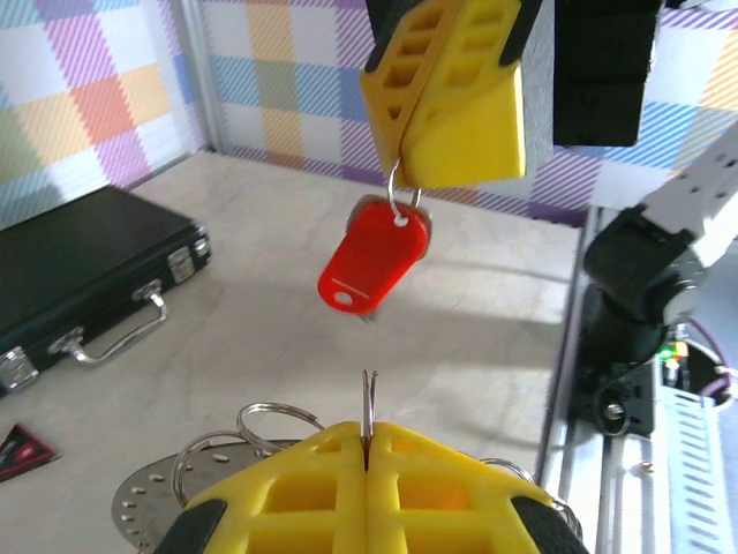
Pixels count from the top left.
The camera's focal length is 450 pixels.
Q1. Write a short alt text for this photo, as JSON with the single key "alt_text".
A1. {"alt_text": "Yellow gripper fingers at work above a pale tabletop, with a red tag hanging on a ring, a black case and a checked backdrop."}

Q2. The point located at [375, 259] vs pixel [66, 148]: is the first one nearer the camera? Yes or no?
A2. Yes.

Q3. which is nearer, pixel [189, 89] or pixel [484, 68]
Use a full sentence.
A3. Of pixel [189, 89] and pixel [484, 68], the one in front from the camera's view is pixel [484, 68].

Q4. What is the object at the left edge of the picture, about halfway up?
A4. It is a black case with a silver handle and latches.

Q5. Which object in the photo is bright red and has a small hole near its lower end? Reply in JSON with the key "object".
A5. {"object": "key tag"}

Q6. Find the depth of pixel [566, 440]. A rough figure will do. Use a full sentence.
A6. As far as I can tell, pixel [566, 440] is 39cm from the camera.

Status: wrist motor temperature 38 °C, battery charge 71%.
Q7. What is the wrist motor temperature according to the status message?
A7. The wrist motor temperature is 38 °C.

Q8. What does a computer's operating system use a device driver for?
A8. It uses a device driver to communicate with and control a piece of hardware.

